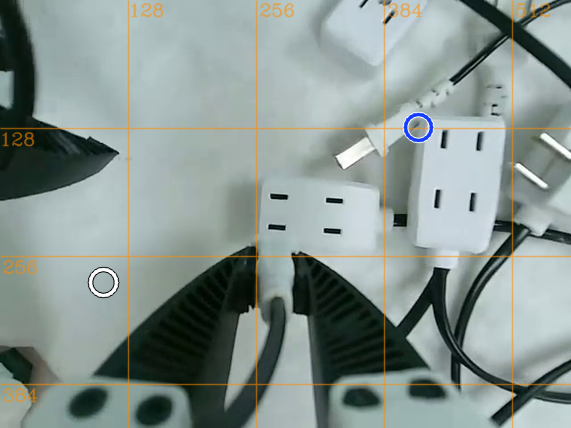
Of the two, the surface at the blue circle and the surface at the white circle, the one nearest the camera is the surface at the blue circle.
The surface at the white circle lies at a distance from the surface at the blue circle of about 6.0 inches.
